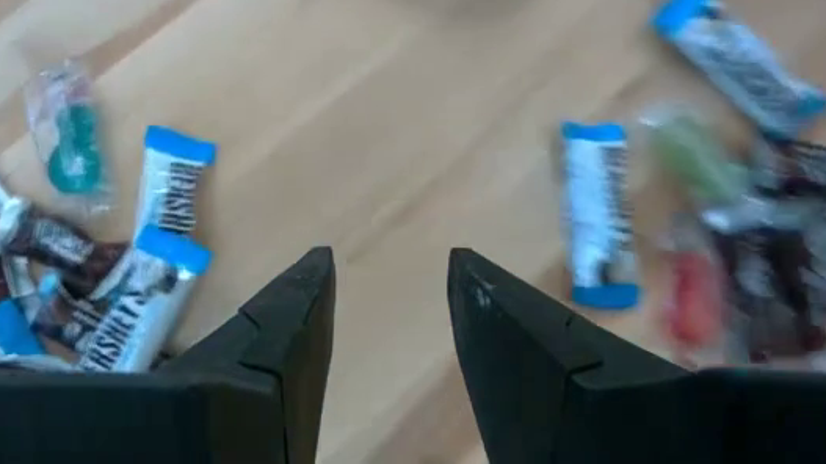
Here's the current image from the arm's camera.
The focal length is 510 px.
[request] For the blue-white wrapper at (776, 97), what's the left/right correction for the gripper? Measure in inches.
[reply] right 8.1 inches
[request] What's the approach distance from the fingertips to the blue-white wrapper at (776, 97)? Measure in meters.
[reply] about 0.159 meters
